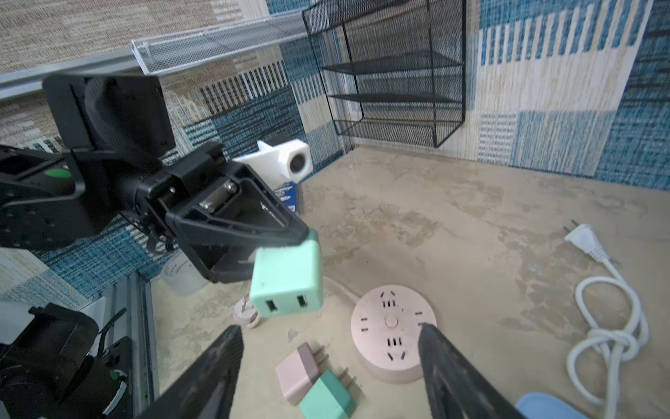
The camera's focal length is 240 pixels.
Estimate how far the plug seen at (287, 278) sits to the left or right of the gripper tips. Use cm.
From here, 2.4 cm left.
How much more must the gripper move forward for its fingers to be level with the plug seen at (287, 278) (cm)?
4.3 cm along the approach axis.
